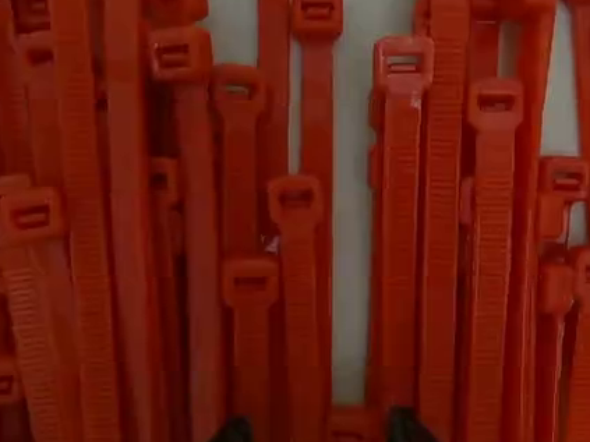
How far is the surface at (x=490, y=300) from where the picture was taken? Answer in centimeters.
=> It's about 9.1 cm away.
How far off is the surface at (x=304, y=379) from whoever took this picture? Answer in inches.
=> I'd estimate 3.7 in.
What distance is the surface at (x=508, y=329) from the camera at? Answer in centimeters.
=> Close to 9.2 cm.
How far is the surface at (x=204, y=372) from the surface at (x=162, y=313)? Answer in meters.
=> 0.013 m or so.
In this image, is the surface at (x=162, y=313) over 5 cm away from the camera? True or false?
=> True.
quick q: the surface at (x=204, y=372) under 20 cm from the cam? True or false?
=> True.
